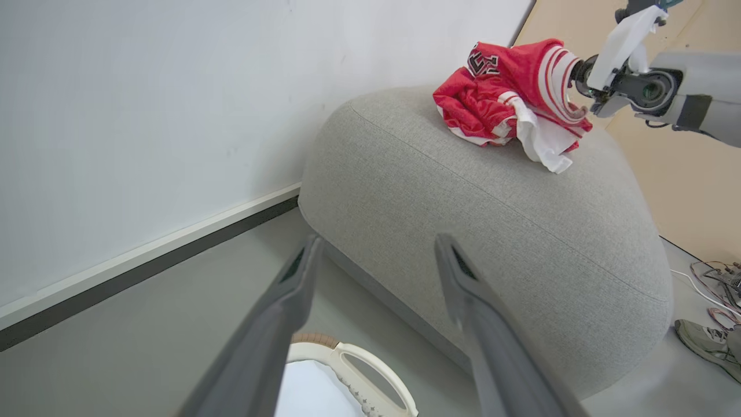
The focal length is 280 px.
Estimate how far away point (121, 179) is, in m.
0.35
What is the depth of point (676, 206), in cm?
120.2
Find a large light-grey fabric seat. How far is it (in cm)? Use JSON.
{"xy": [492, 220], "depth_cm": 35.0}
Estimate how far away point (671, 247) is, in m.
1.22
